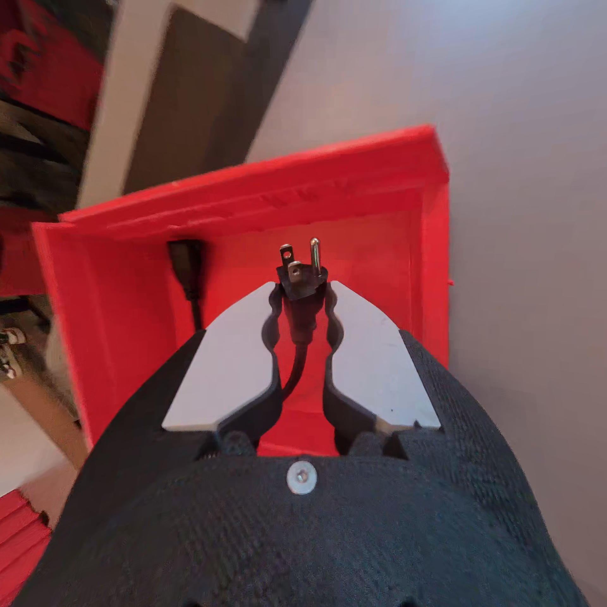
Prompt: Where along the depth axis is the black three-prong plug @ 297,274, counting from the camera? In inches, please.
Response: 5.0 inches

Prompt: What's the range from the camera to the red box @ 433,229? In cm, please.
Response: 15.1 centimeters

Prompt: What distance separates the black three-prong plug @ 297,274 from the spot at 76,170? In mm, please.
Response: 1856 millimeters

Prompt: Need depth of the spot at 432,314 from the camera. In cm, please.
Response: 16.0 centimeters

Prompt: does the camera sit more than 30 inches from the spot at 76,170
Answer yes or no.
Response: Yes

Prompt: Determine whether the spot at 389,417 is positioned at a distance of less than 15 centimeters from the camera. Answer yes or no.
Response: Yes

